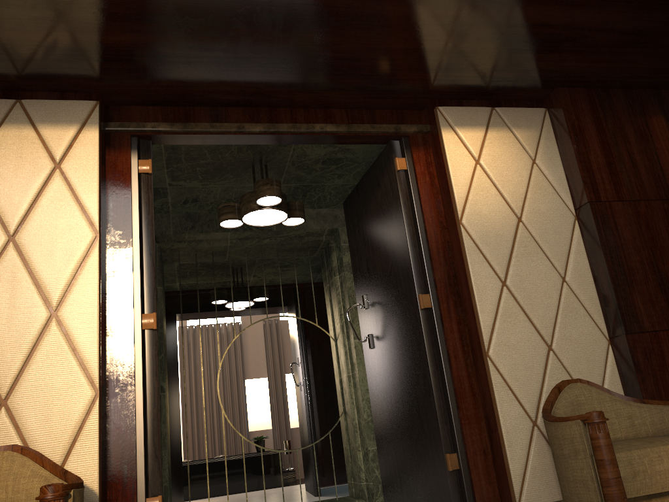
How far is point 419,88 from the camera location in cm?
269

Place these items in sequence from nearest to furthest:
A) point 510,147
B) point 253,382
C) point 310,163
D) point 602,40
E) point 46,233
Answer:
1. point 46,233
2. point 602,40
3. point 510,147
4. point 310,163
5. point 253,382

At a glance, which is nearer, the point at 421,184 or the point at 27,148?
the point at 27,148

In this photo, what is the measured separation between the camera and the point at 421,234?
8.77ft

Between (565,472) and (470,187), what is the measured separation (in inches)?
49.3

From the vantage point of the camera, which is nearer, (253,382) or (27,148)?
(27,148)

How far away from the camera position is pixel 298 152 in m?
3.34

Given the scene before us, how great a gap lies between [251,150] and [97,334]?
1.51 m

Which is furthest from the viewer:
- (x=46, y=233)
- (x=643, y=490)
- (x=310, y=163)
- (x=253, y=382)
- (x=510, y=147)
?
(x=253, y=382)

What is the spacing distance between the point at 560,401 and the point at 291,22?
1.77 metres

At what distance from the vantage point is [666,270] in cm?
260

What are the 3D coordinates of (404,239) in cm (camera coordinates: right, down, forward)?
(33, -5, 270)

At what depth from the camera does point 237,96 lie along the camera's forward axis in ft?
8.43

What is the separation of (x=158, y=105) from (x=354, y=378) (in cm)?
223

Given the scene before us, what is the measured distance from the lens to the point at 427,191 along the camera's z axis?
8.96 ft

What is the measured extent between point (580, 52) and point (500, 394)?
5.05ft

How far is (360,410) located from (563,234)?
1.85 meters

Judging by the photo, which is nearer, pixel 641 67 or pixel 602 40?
pixel 602 40

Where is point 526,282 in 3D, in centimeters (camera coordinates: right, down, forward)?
(84, 14, 253)

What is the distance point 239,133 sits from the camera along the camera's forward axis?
2612 millimetres

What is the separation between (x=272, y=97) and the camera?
2613 mm

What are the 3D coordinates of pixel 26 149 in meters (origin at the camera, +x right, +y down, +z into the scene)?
(-1.19, -0.39, 2.23)

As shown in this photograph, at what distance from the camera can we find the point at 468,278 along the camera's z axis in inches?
99.2
